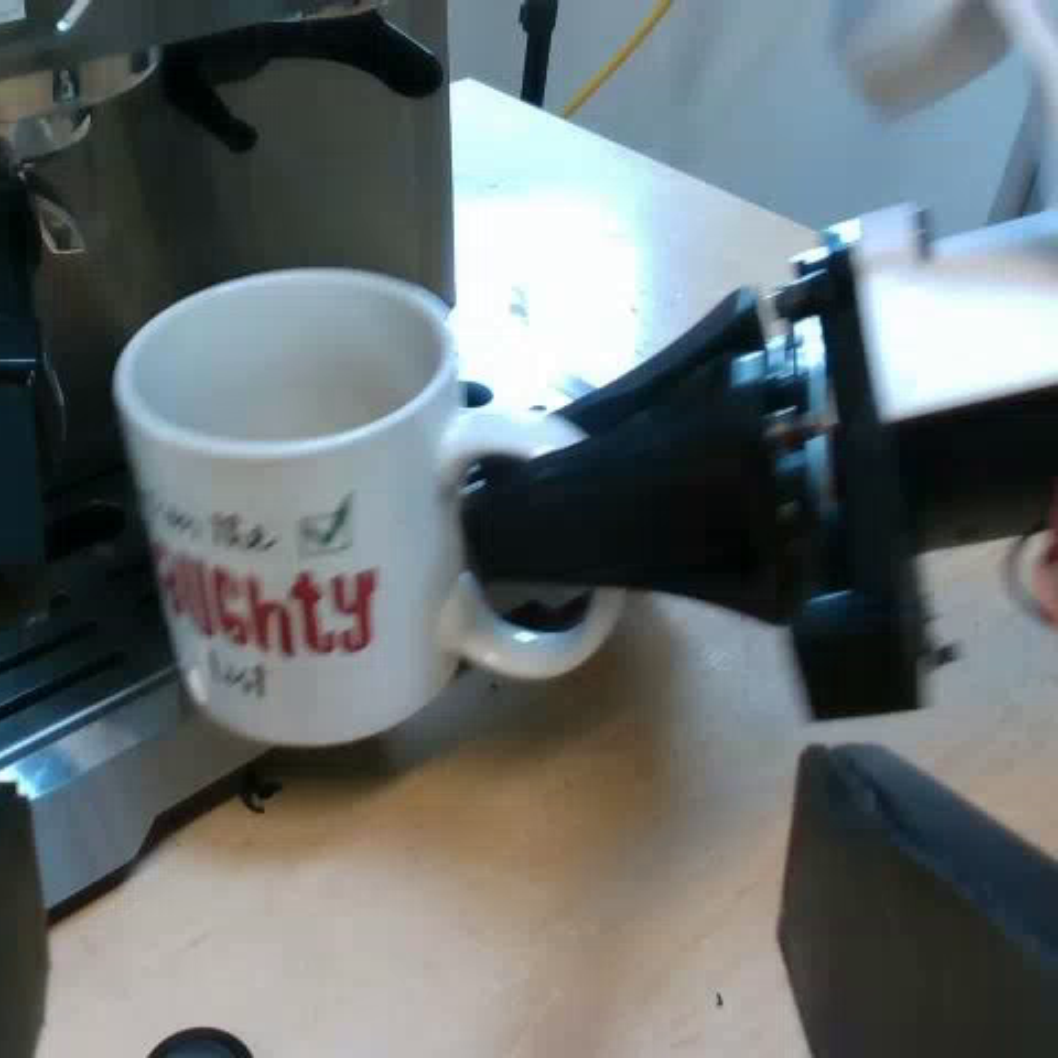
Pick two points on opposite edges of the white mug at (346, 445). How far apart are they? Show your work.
Real size ≈ 11.7 cm
Edges: (295, 269), (423, 709)
Apparent size = √((423 - 295)² + (709 - 269)²) = 458 px
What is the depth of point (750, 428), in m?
0.256
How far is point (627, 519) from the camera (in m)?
0.277
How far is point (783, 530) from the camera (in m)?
0.252
